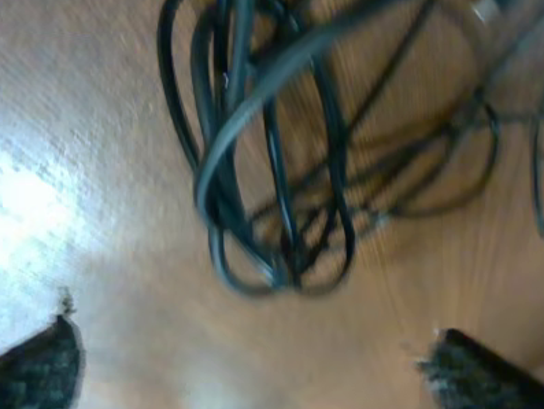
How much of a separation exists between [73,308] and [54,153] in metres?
0.079

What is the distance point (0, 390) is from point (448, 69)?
0.578 feet

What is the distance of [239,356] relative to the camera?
276mm

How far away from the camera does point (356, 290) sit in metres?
0.280

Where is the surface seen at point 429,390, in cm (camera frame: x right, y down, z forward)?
(20.2, 23.9, 57.9)

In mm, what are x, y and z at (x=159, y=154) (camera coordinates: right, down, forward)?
(-37, -17, 146)

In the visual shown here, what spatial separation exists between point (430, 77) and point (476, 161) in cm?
7.8

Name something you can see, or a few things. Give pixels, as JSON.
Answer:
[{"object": "looped cables", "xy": [266, 150]}]

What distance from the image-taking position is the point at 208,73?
131mm

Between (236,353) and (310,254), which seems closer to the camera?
(310,254)

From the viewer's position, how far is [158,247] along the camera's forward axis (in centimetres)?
17.8

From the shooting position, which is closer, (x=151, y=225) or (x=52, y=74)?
(x=52, y=74)

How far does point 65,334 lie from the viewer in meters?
0.088

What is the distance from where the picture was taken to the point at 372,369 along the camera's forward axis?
41.2 centimetres

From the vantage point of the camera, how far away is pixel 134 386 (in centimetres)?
24.8

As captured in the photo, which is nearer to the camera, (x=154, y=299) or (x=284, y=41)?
(x=284, y=41)

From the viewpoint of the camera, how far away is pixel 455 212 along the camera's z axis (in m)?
0.264

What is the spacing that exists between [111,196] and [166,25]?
0.062 meters
